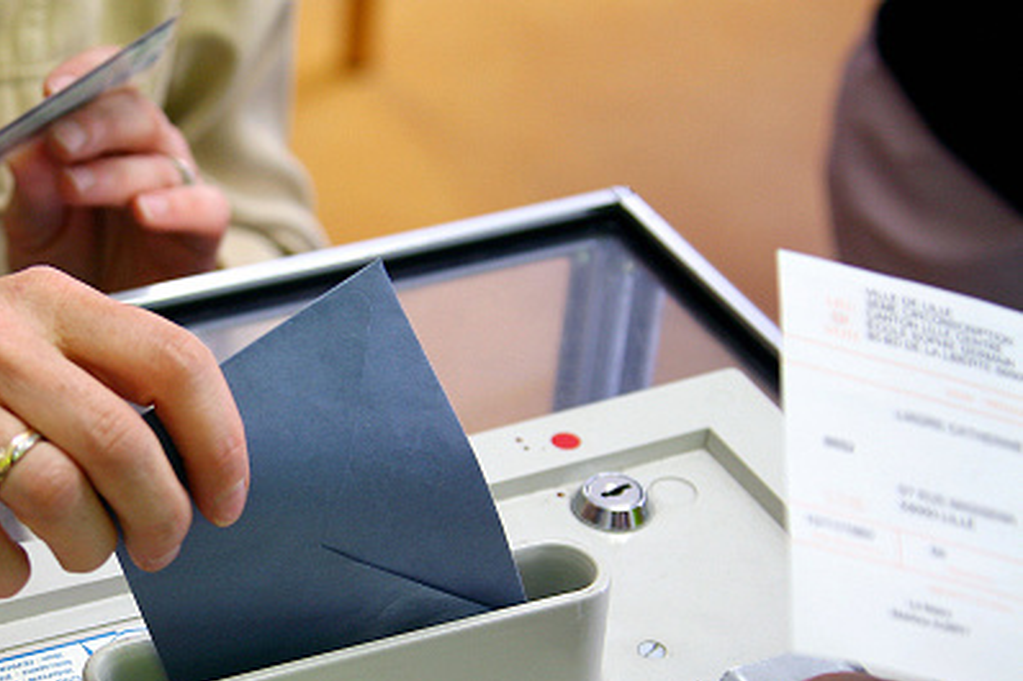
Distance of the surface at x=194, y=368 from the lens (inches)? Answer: 27.0 inches, roughly.
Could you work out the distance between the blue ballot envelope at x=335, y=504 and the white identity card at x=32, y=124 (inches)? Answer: Around 9.0 inches, point to point.
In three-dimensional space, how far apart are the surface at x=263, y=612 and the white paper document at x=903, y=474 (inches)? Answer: Roughly 6.7 inches.
